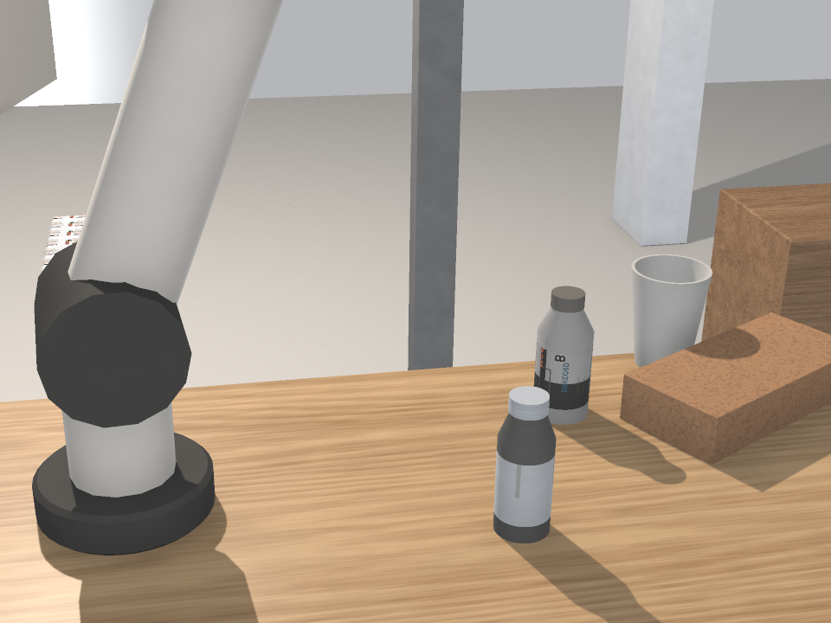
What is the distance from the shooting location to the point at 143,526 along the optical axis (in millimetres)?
889

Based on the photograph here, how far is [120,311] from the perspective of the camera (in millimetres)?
829

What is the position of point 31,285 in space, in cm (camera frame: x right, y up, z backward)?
(-106.5, 7.1, -334.5)

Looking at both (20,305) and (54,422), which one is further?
(20,305)

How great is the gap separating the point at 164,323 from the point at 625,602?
1.249ft

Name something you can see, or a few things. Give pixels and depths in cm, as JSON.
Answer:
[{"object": "box", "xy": [731, 387], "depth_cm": 106.0}]

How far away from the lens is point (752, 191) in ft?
8.318

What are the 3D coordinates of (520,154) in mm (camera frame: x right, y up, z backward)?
(399, 597, -4578)

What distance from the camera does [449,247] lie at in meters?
2.354

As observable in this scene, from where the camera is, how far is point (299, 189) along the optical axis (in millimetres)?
4158

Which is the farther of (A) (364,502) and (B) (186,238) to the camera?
(A) (364,502)

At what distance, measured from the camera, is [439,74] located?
2.210 m

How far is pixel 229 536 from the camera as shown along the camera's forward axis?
3.021ft

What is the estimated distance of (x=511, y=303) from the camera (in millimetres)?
3284

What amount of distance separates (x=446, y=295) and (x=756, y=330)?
4.114 ft

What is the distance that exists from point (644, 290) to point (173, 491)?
492mm

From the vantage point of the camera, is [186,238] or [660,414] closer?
[186,238]

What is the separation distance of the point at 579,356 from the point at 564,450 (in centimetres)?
8.4
